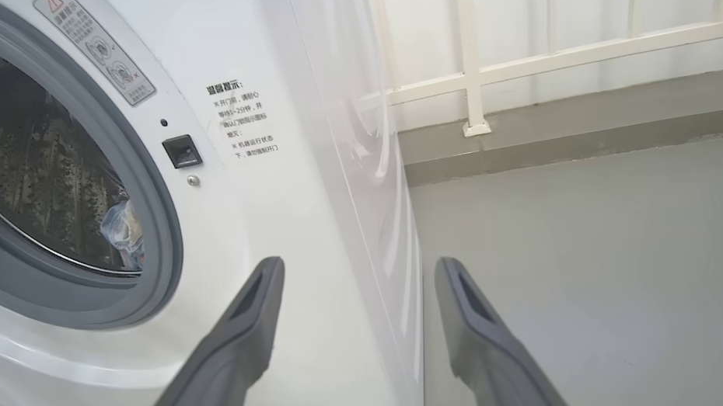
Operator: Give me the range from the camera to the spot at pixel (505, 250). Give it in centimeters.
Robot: Maybe 74 cm.
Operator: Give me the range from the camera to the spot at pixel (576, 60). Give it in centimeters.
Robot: Maybe 90 cm.
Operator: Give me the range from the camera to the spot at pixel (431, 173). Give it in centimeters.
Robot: Maybe 99 cm.
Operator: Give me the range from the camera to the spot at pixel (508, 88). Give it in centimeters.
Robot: Maybe 103 cm.
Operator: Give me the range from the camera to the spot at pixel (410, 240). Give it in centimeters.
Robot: Maybe 61 cm.
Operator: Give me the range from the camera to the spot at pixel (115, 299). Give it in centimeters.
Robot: Maybe 38 cm.
